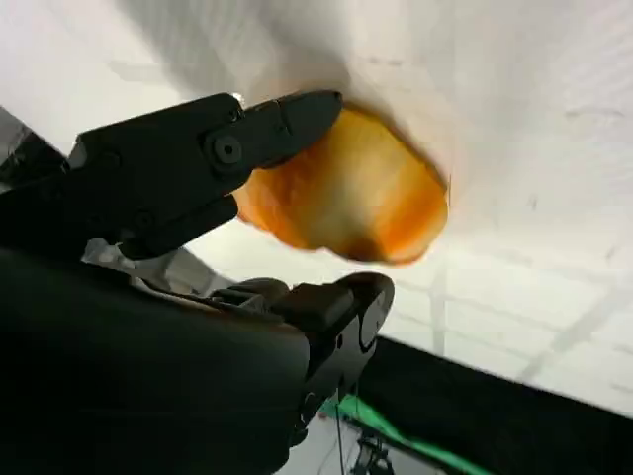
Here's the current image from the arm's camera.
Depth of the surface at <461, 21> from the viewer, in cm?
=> 9.8
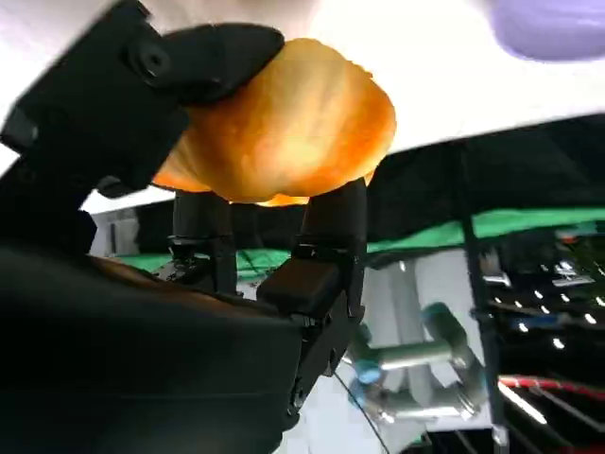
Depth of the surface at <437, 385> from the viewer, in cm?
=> 153.9
